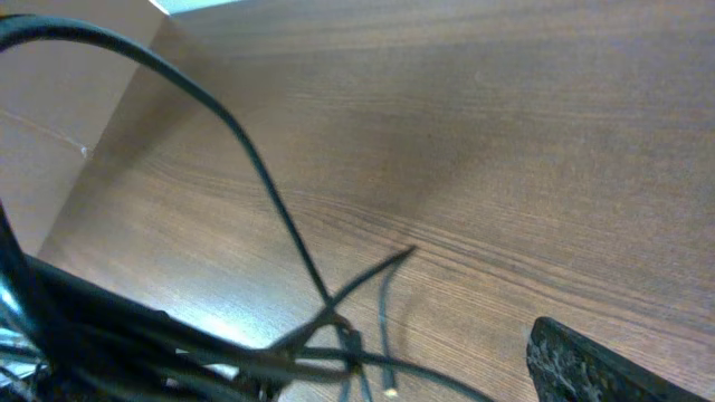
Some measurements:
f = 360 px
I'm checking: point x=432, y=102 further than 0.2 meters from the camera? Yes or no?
Yes

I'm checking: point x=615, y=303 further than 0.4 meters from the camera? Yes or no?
No

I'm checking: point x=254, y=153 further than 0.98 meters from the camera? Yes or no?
No

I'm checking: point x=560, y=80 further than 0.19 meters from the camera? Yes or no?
Yes

